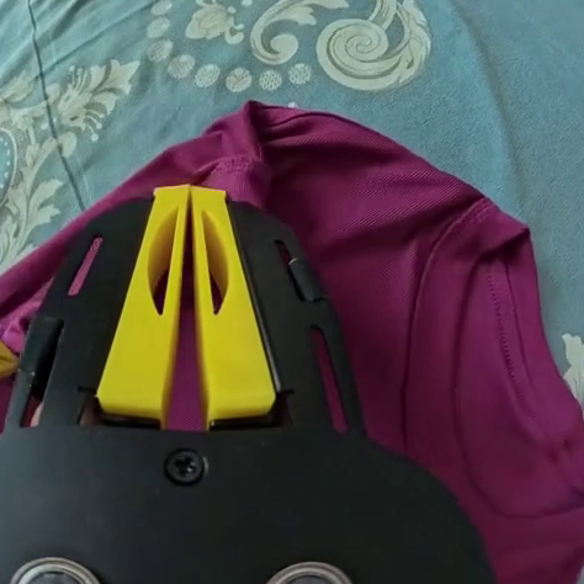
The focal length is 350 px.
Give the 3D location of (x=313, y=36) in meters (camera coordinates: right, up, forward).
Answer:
(0.022, 0.147, 0.171)

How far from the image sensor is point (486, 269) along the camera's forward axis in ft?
0.540

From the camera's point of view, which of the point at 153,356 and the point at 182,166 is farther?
the point at 182,166

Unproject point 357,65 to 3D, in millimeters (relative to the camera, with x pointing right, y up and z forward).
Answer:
(45, 123, 171)

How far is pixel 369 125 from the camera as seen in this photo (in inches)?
6.66

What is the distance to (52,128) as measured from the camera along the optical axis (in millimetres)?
156

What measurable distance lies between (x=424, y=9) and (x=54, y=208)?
26.8cm

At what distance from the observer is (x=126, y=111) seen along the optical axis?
0.161 metres

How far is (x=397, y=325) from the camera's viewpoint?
0.529ft

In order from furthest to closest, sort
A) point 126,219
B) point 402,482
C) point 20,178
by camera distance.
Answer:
1. point 20,178
2. point 126,219
3. point 402,482

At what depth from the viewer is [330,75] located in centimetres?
17.0

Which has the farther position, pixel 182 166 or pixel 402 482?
pixel 182 166

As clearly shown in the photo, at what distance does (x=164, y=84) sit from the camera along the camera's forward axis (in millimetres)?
163

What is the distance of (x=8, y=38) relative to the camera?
0.505 ft

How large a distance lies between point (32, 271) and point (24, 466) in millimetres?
143

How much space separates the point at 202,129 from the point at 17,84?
14.9 cm

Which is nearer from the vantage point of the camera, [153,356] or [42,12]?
[153,356]

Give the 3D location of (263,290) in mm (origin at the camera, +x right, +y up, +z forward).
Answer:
(-7, 0, 86)

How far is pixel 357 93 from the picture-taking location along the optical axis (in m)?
0.170

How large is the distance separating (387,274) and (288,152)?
73 mm

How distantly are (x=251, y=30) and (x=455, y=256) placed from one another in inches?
6.72

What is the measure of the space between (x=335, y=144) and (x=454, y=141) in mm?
72

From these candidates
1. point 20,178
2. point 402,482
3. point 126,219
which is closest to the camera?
point 402,482
